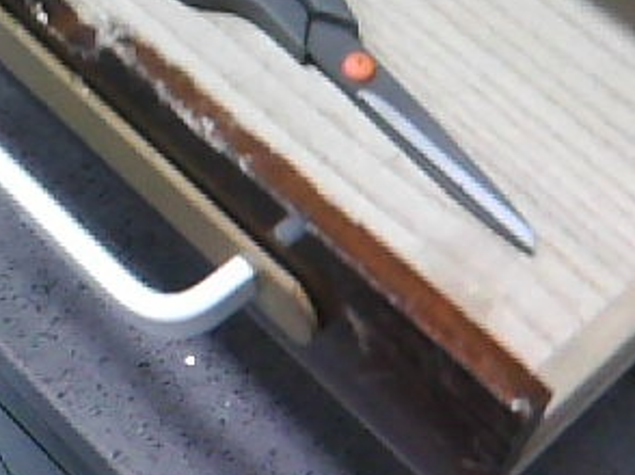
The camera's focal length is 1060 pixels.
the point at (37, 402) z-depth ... 428 millimeters
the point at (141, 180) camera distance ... 292 millimeters
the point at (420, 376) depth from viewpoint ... 239 millimeters
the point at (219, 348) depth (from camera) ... 422 millimeters
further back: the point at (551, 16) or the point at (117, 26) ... The point at (551, 16)
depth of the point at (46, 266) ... 437 millimeters
